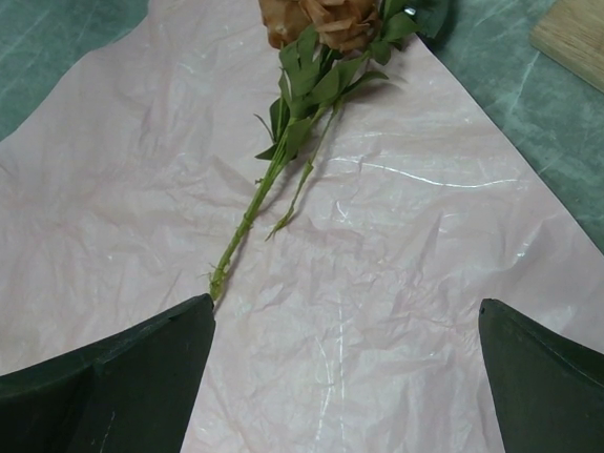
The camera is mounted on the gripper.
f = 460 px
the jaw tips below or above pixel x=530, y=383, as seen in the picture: Above.
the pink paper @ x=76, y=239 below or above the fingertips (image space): Above.
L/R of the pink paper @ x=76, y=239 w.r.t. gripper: Left.
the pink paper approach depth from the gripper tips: 189 millimetres.
